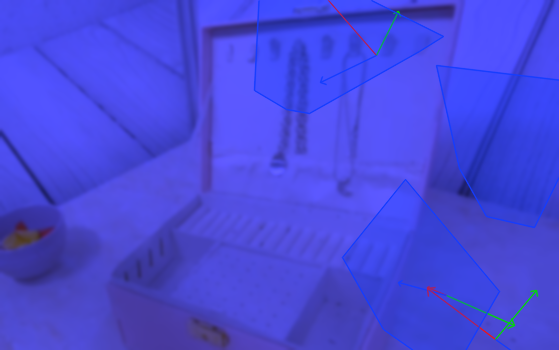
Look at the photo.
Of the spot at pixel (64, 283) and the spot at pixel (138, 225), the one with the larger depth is the spot at pixel (138, 225).
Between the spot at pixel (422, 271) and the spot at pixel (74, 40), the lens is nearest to the spot at pixel (422, 271).
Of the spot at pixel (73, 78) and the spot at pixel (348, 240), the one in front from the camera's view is the spot at pixel (348, 240).
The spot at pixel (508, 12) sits 22.9 inches from the camera.
